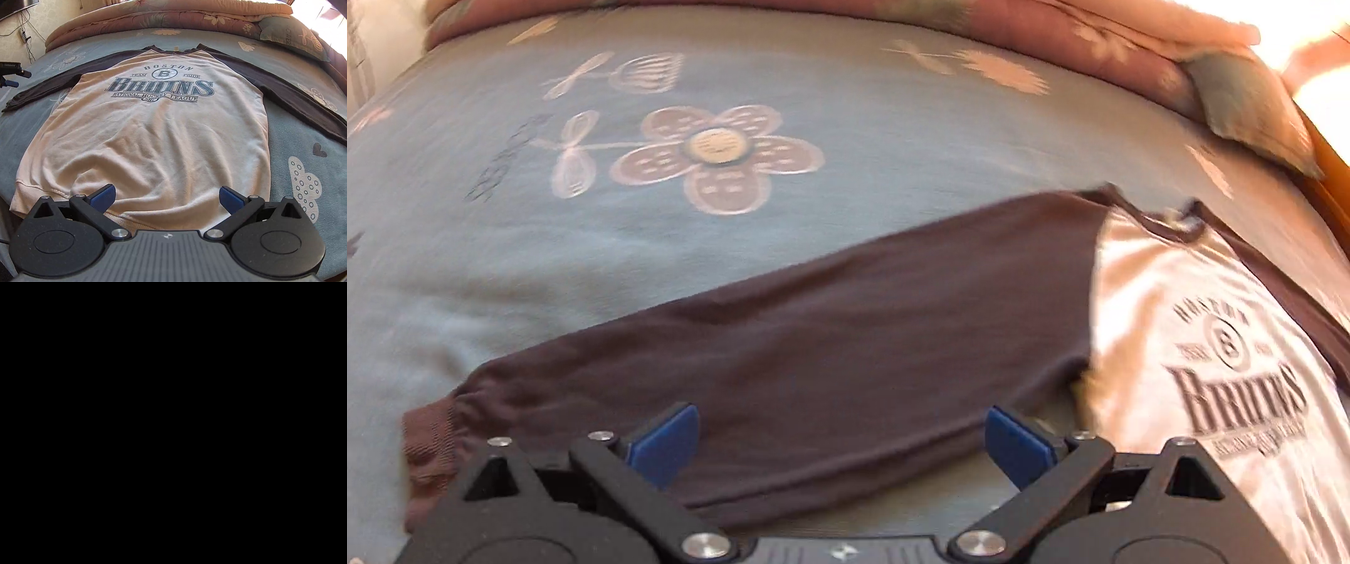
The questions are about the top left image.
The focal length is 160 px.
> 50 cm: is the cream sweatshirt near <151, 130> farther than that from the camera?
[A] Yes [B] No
[B] No
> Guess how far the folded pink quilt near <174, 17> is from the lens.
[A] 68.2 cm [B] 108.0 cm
[A] 68.2 cm
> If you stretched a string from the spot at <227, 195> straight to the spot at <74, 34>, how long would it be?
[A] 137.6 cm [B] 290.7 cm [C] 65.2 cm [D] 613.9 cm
[A] 137.6 cm
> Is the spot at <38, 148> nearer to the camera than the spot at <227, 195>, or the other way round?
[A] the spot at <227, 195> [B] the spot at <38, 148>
[A] the spot at <227, 195>
